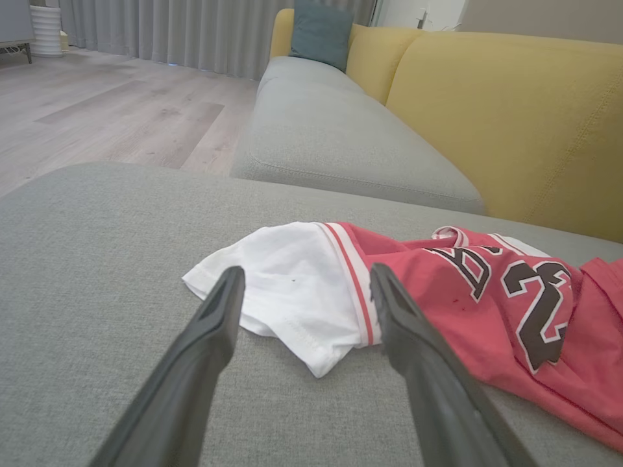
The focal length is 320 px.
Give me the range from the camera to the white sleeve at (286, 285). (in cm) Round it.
The depth is 24 cm.
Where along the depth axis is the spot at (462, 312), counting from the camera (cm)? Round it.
It's about 24 cm away.
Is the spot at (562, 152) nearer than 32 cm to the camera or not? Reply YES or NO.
NO
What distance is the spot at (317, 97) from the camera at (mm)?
About 1125 mm.
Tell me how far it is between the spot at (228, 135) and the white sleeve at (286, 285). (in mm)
approx 1699 mm
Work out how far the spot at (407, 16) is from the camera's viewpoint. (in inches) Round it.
It's 92 in away.
